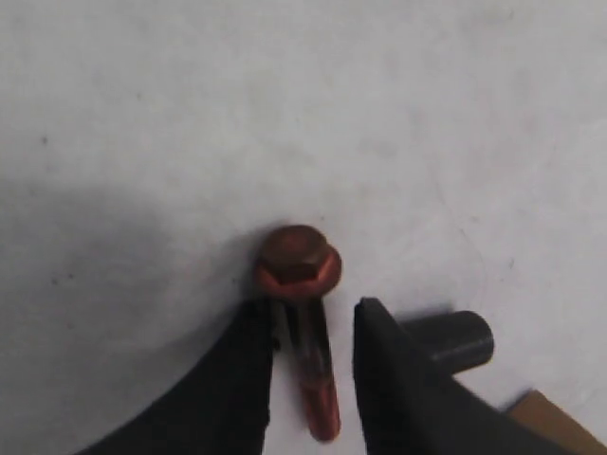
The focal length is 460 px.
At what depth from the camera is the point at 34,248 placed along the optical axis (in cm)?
8.9

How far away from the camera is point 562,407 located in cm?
23.6

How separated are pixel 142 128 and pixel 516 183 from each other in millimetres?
114

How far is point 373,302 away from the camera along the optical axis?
0.123m

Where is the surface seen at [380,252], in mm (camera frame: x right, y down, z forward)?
(21, 13, 132)

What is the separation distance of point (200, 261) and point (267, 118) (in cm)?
3.6

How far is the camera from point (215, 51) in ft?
0.293

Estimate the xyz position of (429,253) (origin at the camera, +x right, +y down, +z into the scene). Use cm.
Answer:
(3.7, 1.4, 14.2)

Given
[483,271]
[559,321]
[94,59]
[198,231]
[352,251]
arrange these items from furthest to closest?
[559,321], [483,271], [352,251], [198,231], [94,59]

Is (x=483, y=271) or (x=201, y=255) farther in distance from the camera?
(x=483, y=271)

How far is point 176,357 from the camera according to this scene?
114 millimetres

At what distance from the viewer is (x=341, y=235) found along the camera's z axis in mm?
123

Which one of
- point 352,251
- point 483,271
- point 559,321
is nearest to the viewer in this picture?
point 352,251

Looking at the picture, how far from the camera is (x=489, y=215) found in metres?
0.148

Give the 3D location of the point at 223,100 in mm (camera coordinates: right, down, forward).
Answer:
(-17, -21, 94)

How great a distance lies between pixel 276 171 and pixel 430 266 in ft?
0.214

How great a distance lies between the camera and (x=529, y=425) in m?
0.201

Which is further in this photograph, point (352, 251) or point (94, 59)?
point (352, 251)

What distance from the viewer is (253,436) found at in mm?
103

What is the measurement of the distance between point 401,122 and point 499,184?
0.047 metres

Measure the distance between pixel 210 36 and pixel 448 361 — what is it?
11.4 cm

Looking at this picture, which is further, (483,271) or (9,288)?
(483,271)

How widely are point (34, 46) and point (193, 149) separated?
32 millimetres
